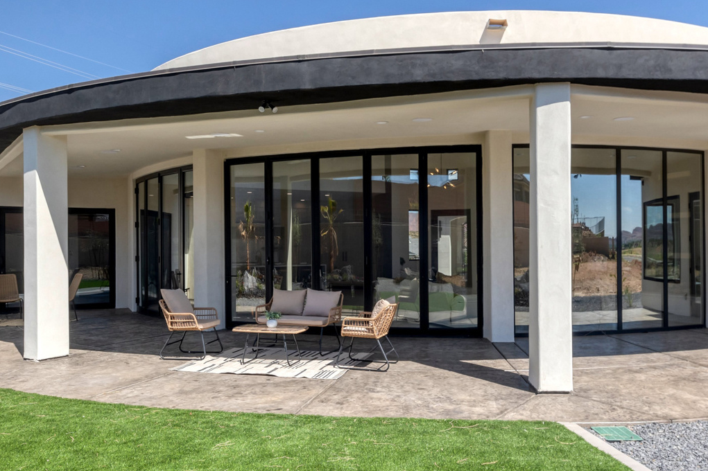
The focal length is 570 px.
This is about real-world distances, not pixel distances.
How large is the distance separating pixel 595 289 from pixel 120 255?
11674mm

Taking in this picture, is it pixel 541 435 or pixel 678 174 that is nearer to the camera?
pixel 541 435

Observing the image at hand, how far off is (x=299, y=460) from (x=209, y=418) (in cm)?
153

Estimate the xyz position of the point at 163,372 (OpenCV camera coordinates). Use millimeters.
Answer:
(-2457, 1795, 7390)

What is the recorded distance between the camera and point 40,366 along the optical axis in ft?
26.0

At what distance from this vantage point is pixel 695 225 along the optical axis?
34.8 ft

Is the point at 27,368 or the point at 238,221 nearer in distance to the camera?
the point at 27,368

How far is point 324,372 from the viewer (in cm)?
739

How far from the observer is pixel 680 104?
22.7 feet

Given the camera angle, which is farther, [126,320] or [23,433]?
[126,320]

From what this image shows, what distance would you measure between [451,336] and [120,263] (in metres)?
9.57

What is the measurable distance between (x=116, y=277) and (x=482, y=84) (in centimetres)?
1215

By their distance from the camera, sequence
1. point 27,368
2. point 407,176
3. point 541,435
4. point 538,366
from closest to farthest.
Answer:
point 541,435
point 538,366
point 27,368
point 407,176

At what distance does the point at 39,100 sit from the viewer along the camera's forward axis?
26.0 feet

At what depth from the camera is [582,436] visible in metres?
4.69

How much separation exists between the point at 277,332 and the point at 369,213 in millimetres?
2905

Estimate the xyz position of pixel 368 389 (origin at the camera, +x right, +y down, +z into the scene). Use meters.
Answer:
(0.17, 1.76, 6.40)

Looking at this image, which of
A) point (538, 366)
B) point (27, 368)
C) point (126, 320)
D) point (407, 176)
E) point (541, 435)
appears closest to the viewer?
point (541, 435)

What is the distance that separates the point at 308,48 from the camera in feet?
34.6

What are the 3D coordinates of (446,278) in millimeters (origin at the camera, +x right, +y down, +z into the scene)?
(1623, 756, 9810)

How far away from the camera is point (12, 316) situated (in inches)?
536

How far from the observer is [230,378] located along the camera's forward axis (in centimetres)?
705

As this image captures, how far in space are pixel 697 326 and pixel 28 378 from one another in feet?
36.3
